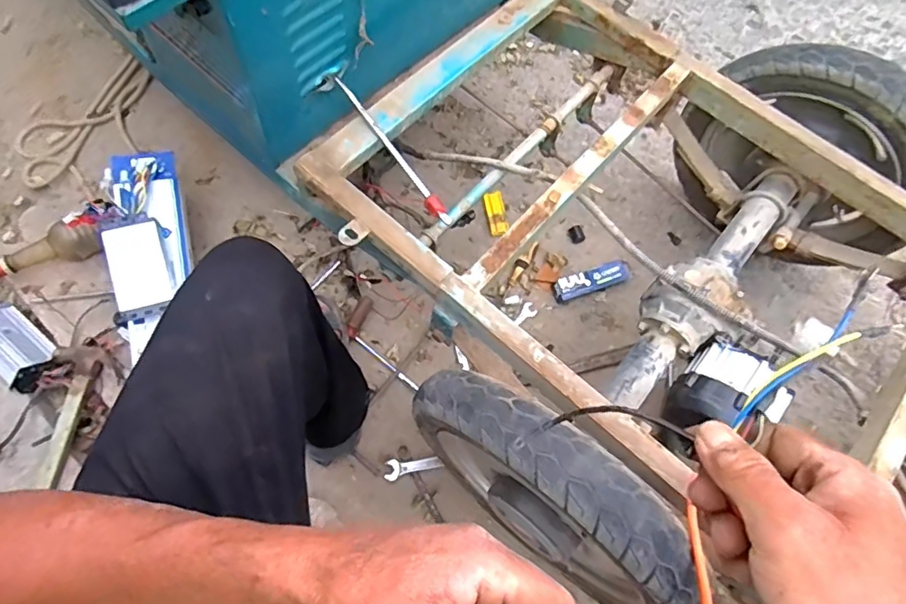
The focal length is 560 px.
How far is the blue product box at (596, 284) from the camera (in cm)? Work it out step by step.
Endpoints: (553, 293), (629, 268)
True span ≈ 15.7 cm
Apparent span = √((629 - 553)² + (293 - 268)²) = 80 px
Distance = focal length · true span / apparent span = 560 · 15.7 / 80 = 109.9 cm
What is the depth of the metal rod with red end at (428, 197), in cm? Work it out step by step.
Endpoints: (329, 76), (449, 224)
True span ≈ 27.3 cm
Apparent span = √((449 - 329)² + (224 - 76)²) = 191 px
Distance = focal length · true span / apparent span = 560 · 27.3 / 191 = 80.0 cm
